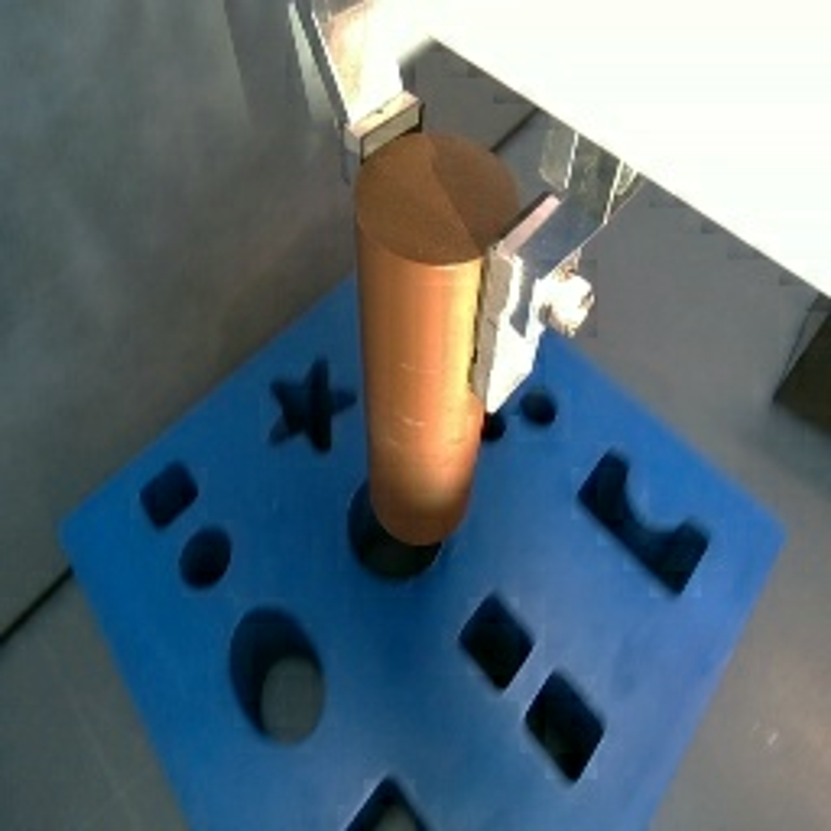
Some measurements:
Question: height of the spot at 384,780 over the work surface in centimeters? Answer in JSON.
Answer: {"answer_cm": 4.7}

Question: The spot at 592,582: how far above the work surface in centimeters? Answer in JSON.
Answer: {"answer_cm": 4.9}

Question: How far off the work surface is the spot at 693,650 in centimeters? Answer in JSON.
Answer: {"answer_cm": 4.9}

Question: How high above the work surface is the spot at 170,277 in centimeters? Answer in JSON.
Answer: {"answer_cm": 5.5}

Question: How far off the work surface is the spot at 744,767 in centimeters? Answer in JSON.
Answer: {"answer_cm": 0.0}

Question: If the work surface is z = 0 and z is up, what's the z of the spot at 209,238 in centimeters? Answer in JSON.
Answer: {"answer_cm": 5.8}

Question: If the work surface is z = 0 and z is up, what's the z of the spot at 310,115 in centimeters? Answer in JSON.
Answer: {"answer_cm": 7.2}

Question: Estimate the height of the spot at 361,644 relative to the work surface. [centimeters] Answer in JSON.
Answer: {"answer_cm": 4.9}

